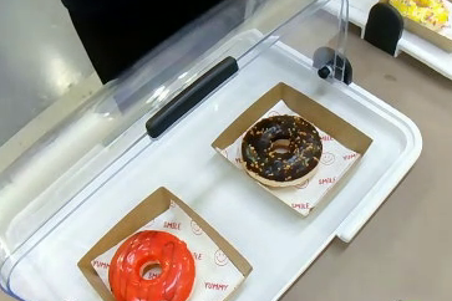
Jaw opening for the chocolate donut located at [282, 146]? In m, please. Reply in plain English.
About 0.090 meters.
Depth comparison between the red donut located at [150, 296] and the chocolate donut located at [282, 146]: which is farther? Reply in plain English.
The chocolate donut, I'd say.
distance the red donut located at [150, 296] and the chocolate donut located at [282, 146]
In m, please. Reply in plain English.
Approximately 0.222 meters.
